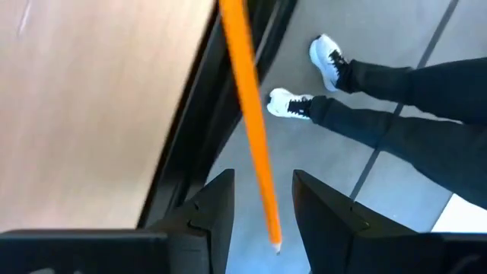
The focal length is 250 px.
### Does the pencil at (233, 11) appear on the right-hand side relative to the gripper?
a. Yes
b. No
b.

